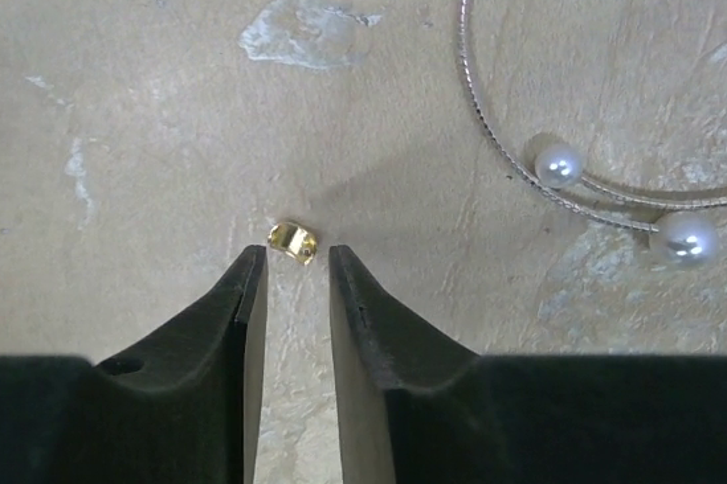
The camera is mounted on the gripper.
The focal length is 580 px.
1. To put the white bead stud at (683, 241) at the image centre by turning the camera, should the camera turn left or right?
right
2. Suppose a half-photo thumbnail must exclude the white bead stud. Which half, left or right, should it show?
left
